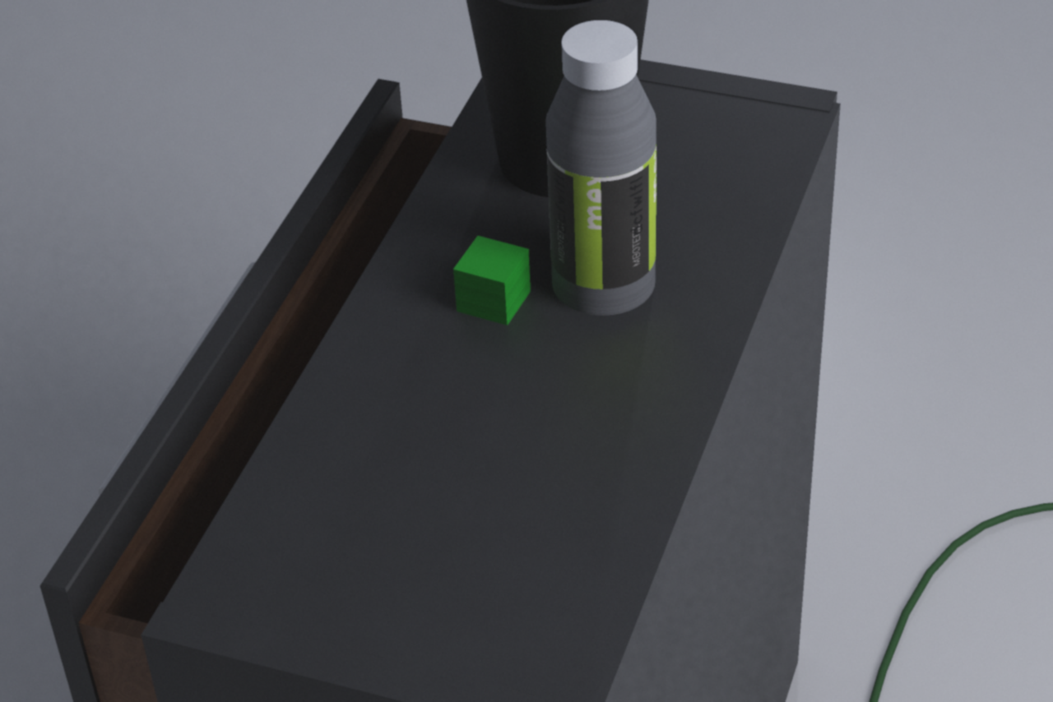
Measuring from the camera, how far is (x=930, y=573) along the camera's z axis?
4.433ft

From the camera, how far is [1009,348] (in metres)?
1.51

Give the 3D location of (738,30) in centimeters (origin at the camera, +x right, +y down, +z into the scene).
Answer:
(18.0, -27.3, 181.5)

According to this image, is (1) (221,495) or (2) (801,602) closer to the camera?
(1) (221,495)

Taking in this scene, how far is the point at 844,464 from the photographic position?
1432 millimetres

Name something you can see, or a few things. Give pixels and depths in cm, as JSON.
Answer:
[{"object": "block", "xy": [492, 280], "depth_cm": 90.1}]

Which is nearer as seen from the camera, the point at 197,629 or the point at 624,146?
the point at 197,629

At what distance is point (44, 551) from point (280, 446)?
1.916ft

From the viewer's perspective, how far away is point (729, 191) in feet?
3.21

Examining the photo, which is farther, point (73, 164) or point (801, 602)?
point (73, 164)

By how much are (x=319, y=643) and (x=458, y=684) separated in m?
0.06

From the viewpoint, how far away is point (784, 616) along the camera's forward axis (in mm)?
1202

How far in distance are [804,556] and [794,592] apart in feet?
0.08

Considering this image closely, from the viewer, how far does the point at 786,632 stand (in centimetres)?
122.3

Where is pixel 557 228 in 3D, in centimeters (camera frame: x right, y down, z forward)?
(1.3, -5.2, 89.9)

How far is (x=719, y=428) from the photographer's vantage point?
879 millimetres

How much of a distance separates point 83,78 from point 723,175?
3.107ft

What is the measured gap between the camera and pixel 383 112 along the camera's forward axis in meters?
1.07
